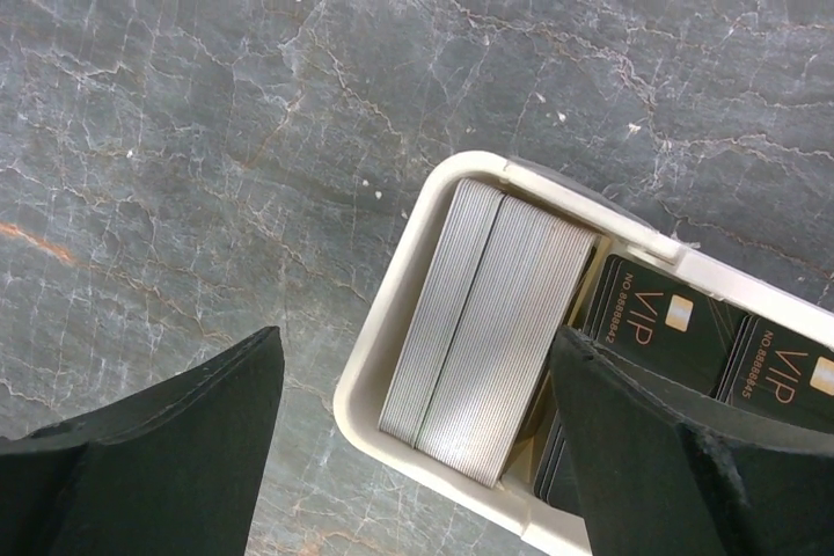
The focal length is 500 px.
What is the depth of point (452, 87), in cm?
19.5
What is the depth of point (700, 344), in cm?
15.7
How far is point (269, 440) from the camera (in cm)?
13.3
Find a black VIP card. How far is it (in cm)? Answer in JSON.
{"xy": [667, 327], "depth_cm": 15.7}
